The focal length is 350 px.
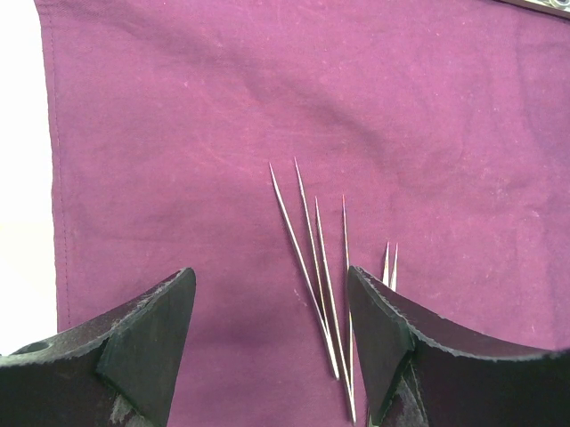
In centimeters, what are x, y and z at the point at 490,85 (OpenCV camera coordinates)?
(13.9, -9.1, 23.9)

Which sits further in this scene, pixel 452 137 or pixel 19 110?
pixel 452 137

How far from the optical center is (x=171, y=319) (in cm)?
11.5

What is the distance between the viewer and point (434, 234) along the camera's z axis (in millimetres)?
223

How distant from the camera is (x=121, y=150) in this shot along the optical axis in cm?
19.3

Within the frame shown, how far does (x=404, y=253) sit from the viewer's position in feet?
0.717

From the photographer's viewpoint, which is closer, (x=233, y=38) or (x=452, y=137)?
(x=233, y=38)

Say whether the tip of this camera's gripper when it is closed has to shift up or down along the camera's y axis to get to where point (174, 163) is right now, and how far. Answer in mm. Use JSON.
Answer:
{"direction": "up", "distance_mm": 55}

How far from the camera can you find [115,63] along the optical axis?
0.645 ft

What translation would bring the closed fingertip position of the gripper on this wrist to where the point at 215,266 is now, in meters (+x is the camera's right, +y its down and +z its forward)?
(-0.035, 0.004, 0.049)

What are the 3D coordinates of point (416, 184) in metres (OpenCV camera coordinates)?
(0.081, -0.021, 0.223)

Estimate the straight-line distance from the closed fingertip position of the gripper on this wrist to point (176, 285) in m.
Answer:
0.041

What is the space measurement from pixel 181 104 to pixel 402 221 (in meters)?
0.152

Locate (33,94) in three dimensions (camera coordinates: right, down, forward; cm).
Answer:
(-14.2, -6.7, 18.9)

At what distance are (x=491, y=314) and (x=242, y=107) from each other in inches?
8.16

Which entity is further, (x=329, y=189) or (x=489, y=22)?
(x=489, y=22)

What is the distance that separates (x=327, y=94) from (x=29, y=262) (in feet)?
0.635

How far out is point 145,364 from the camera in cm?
9.4

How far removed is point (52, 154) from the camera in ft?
0.614

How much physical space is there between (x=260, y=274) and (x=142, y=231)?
70 millimetres

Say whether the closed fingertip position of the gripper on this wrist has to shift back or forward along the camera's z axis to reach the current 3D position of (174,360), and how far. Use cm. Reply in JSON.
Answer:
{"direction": "back", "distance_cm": 3.0}

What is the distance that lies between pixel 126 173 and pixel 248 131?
0.242ft

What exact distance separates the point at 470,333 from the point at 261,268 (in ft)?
0.447

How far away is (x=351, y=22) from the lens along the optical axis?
225mm

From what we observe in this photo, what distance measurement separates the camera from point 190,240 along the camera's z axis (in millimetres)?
196
